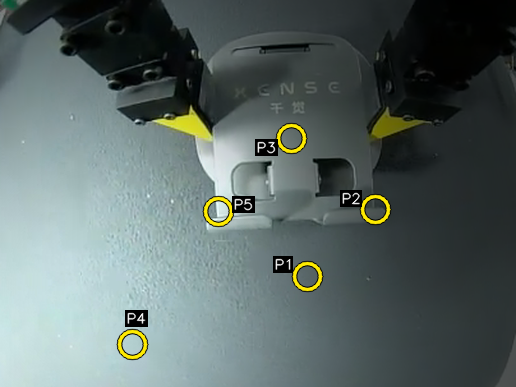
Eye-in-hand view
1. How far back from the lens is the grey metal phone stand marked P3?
The depth is 9.9 cm.
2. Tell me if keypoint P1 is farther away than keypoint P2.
yes
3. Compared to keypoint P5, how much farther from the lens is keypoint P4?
4.0 cm more distance.
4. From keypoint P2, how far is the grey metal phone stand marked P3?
Looks like 4.0 cm.
